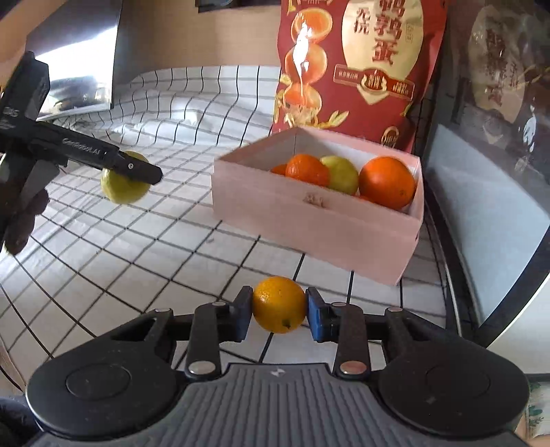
Question: Tell me if pixel x=206, y=138 is beyond 0.2 m from the camera.
Answer: Yes.

Question: Is pixel x=322, y=59 out past 0.72 m from the camera?
Answer: No.

Question: how far away is pixel x=301, y=331 from pixel x=323, y=20
Answer in meters.
Answer: Estimated: 0.415 m.

Question: Find the distance between pixel x=323, y=20 and the camera. Answer in meters.
Answer: Depth: 0.289 m.

